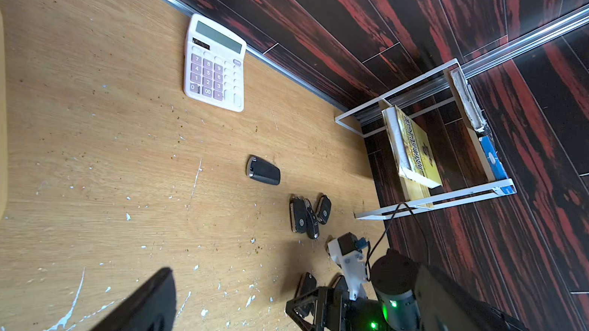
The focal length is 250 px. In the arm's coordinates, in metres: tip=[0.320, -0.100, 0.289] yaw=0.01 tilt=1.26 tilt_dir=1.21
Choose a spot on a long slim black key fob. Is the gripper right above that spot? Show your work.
Long slim black key fob: at (263, 171)
Where the gripper would land: (80, 311)
Offset right in the image ≈ 0.201 m
Offset up in the image ≈ 0.215 m
Image right, in the arm's axes = (cos(yaw), sin(yaw)) = (cos(0.01), sin(0.01)) = (1.000, 0.010)
Image up, in the arm's axes = (-sin(yaw), cos(yaw)) = (-0.010, 1.000)
Move = offset right * image right + offset up * image up = 0.201 * (1.000, 0.010) + 0.215 * (-0.010, 1.000) = (0.199, 0.217) m
Goal = tip + move = (0.320, -0.100) + (0.199, 0.217) = (0.519, 0.117) m
Length of the move = sqrt(0.199^2 + 0.217^2) = 0.294 m
Lined up (within 0.02 m)? 0.294 >= 0.02, so no
